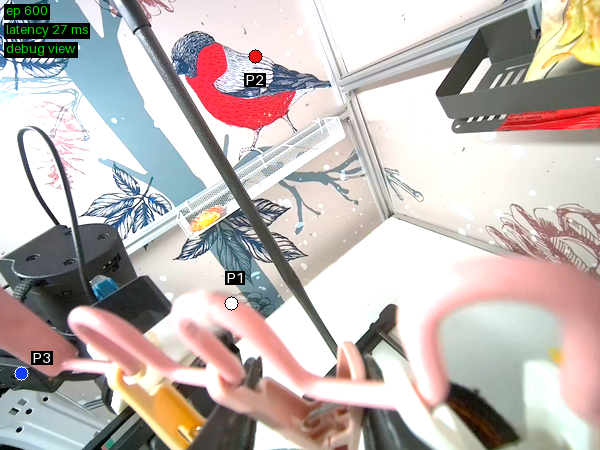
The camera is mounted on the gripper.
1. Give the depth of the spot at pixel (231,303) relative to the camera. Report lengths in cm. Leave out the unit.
7.6
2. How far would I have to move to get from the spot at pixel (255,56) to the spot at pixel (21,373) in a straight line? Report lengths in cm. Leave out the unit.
66.3
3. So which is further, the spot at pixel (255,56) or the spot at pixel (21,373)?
spot at pixel (255,56)
